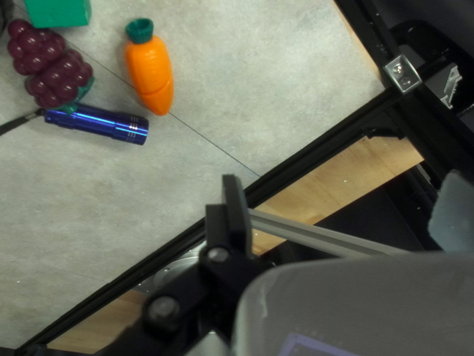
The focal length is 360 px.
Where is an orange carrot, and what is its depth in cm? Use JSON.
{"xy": [151, 73], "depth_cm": 27.1}
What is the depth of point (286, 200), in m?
0.470
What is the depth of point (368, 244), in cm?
33.0
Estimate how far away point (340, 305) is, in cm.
7.2
